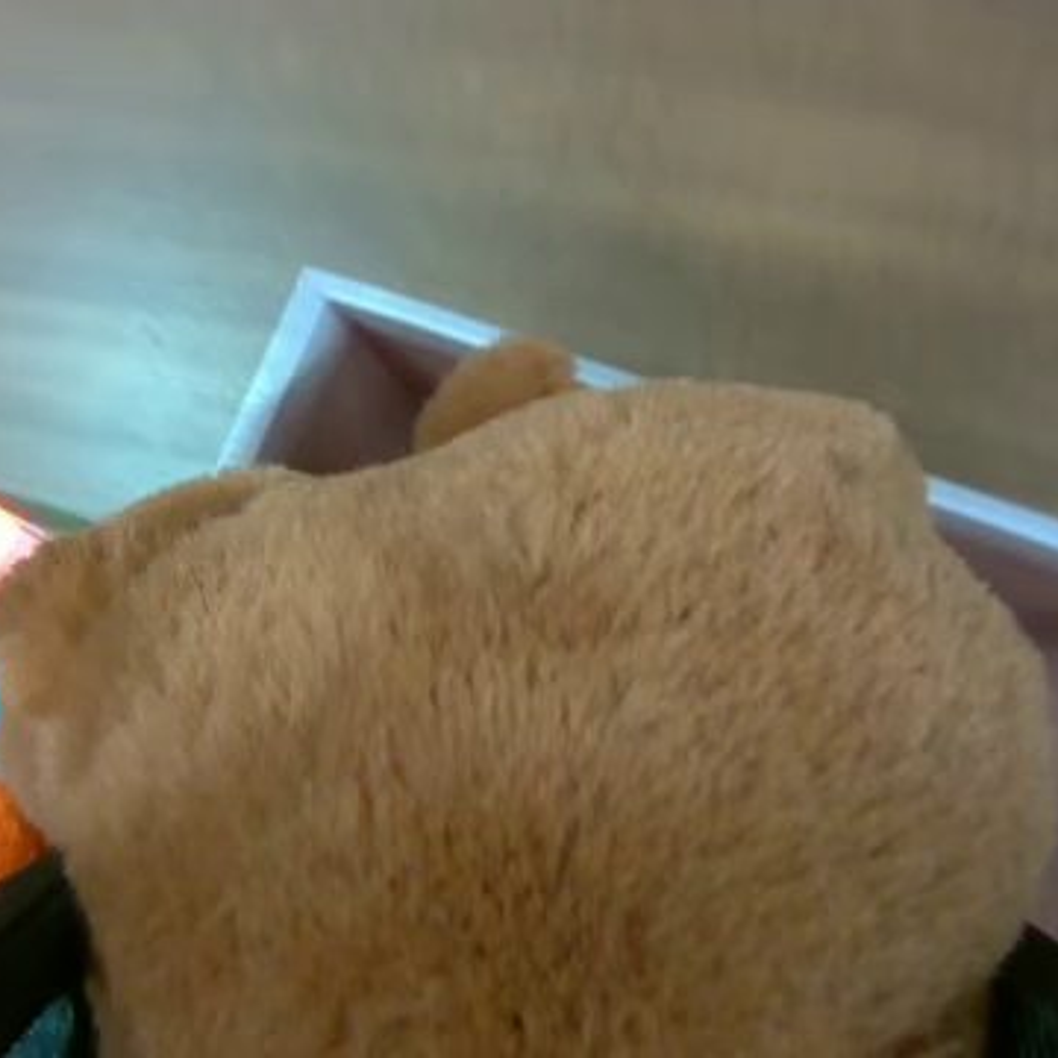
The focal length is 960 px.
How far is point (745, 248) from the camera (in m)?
0.261
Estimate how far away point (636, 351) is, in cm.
26.2
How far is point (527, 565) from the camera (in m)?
0.072
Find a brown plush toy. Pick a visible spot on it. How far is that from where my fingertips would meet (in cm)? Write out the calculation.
Where the fingertips would meet: at (488, 876), depth ≈ 9.5 cm
Brown plush toy: at (530, 739), depth ≈ 6.6 cm
Ahead = object depth - fingertip depth = 6.6 - 9.5 = -2.9 cm
Right of the fingertips ≈ 0.3 cm
Down from the fingertips ≈ -2.0 cm
Total distance = sqrt(ahead^2 + right^2 + down^2) = sqrt((-2.9)^2 + 0.3^2 + (-2.0)^2) = 3.5 cm
